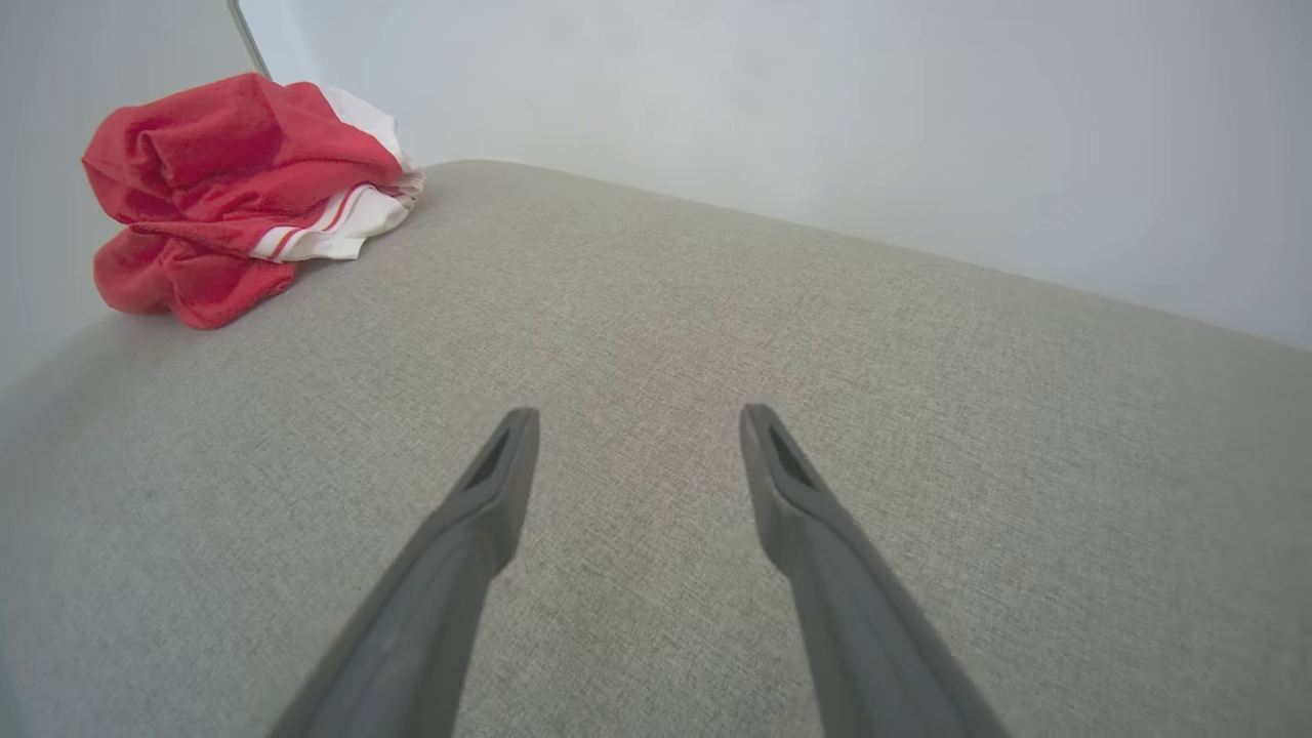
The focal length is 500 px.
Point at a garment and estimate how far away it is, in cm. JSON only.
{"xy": [224, 174], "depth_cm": 34.6}
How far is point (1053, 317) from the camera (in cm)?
27.2
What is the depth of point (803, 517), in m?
0.082
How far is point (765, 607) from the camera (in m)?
0.163
